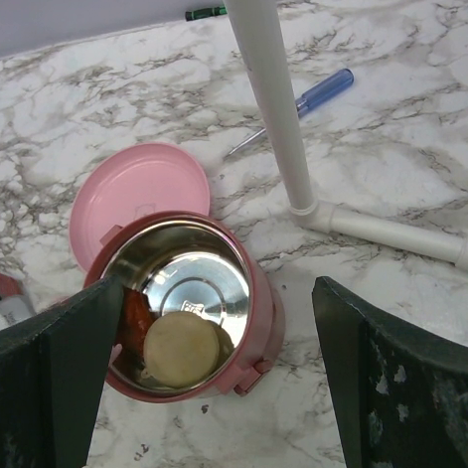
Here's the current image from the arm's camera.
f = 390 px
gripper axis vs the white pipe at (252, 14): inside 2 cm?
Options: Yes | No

No

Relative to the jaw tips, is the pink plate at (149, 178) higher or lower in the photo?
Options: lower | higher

higher

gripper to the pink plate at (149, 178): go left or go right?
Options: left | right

left

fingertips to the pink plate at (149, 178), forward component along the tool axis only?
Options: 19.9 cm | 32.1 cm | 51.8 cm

32.1 cm

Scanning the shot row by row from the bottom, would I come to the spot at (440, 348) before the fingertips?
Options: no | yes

yes

